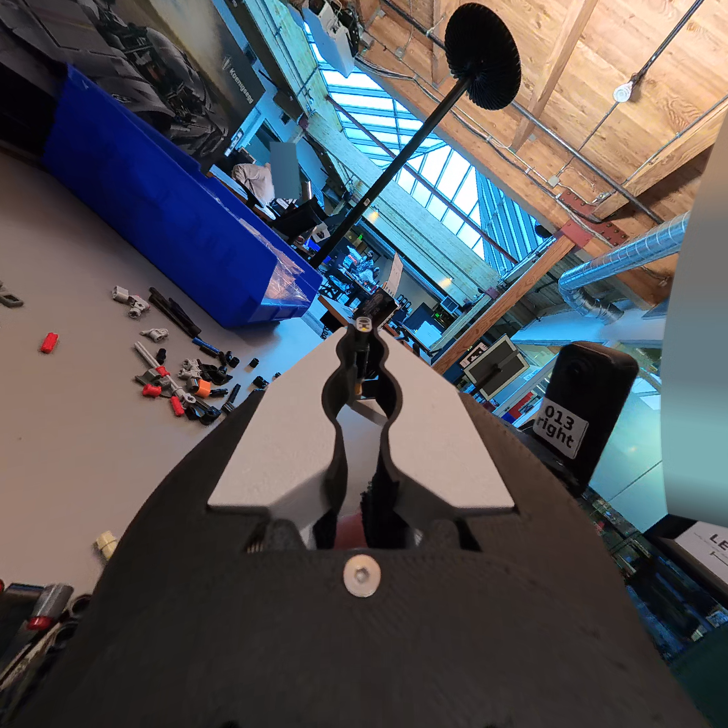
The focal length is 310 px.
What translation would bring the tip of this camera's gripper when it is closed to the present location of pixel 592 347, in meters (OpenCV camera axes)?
(0.154, 0.004, 0.054)

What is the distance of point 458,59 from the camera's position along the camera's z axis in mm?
1369

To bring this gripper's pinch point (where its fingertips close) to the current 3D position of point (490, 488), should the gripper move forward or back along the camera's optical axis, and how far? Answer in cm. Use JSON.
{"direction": "back", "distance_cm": 8.5}

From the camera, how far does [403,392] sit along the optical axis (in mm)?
95

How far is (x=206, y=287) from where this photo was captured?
33.6 cm

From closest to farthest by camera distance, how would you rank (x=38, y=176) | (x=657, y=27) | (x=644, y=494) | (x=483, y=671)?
1. (x=483, y=671)
2. (x=38, y=176)
3. (x=657, y=27)
4. (x=644, y=494)

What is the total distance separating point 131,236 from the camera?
1.101 ft

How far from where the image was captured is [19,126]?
1.028ft

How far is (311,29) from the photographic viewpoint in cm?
348.5

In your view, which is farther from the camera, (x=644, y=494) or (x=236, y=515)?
(x=644, y=494)

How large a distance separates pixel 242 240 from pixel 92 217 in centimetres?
16.6

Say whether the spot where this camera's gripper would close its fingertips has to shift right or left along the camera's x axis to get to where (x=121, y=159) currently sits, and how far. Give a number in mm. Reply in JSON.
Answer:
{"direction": "left", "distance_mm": 250}

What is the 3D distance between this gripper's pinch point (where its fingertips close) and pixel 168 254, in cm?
29.9

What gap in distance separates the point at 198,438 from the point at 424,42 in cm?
516.9

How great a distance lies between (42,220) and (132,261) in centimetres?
6.7

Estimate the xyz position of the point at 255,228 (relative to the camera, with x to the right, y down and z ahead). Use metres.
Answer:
(-0.178, -0.222, 0.502)

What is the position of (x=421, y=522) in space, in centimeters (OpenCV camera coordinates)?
(1.3, 3.6, 6.9)

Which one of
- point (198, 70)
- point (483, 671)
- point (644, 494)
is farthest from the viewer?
point (644, 494)

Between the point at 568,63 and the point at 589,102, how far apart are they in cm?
39.3

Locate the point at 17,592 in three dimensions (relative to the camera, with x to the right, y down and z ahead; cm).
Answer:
(-9.9, 6.5, 8.7)

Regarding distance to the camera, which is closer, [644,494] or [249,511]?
[249,511]

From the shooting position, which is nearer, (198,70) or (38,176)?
(38,176)

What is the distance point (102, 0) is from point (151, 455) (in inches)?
17.34

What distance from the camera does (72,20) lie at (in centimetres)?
28.9

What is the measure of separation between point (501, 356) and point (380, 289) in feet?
2.824

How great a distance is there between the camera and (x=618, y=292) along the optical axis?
166.66 inches

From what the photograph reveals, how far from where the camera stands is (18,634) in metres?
0.085
